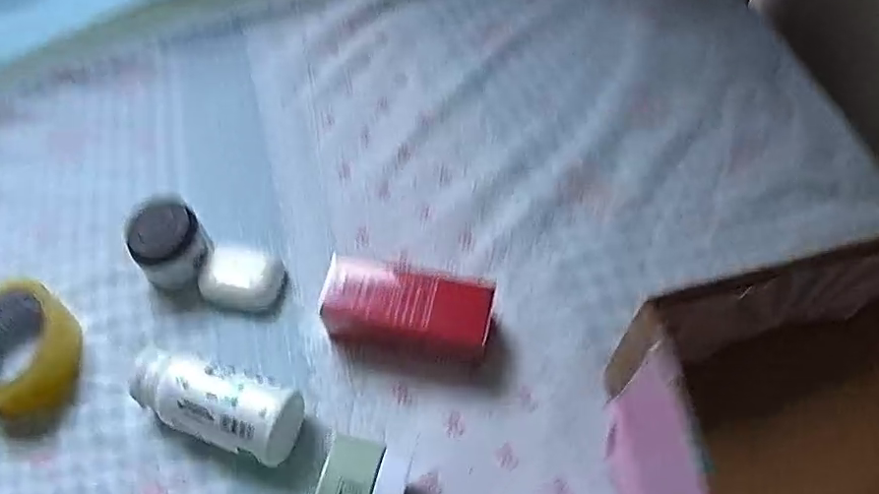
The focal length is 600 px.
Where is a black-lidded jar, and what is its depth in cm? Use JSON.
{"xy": [167, 242], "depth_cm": 39.0}
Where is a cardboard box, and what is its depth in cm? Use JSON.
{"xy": [812, 410], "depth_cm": 32.3}
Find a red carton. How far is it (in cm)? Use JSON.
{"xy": [381, 304], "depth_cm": 35.9}
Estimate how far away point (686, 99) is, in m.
0.451
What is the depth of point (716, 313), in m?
0.289
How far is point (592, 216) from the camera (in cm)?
41.1
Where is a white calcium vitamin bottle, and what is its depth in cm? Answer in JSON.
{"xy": [233, 410], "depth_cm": 33.6}
